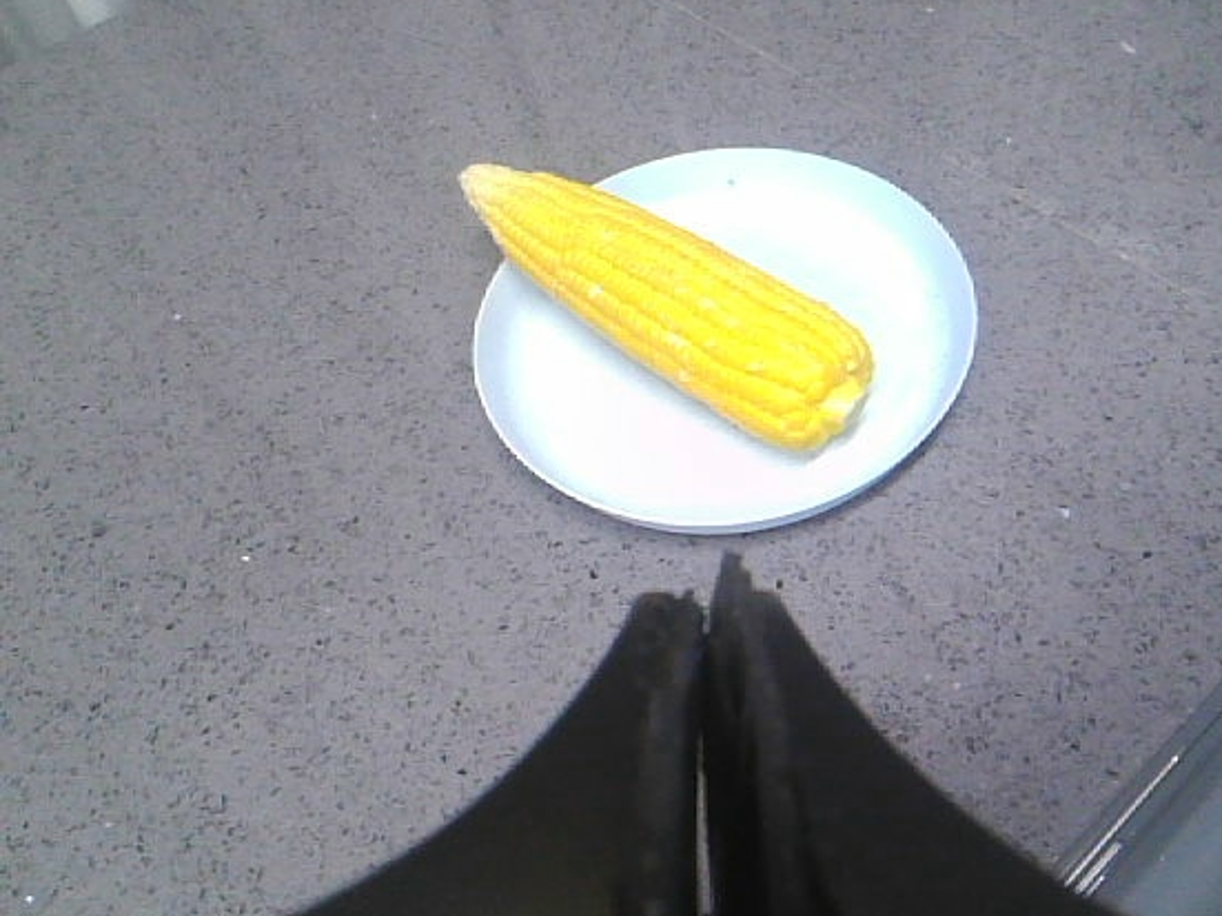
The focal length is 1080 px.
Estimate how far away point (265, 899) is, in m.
0.31
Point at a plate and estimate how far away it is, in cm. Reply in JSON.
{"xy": [588, 420], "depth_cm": 39.3}
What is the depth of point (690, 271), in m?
0.37
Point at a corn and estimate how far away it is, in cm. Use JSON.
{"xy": [732, 336], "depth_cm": 35.9}
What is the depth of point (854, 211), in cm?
43.7
